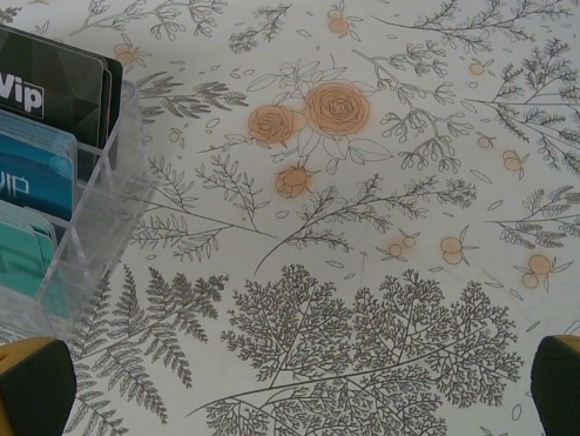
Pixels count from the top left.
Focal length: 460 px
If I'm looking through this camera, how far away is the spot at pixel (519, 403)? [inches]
8.7 in
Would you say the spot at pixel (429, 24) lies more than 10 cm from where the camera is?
Yes
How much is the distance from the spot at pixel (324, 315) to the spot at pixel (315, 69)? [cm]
15.2 cm
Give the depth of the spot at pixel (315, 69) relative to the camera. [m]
0.287 m
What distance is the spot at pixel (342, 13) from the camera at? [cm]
30.5 cm
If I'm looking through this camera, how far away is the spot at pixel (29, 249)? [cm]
19.6 cm
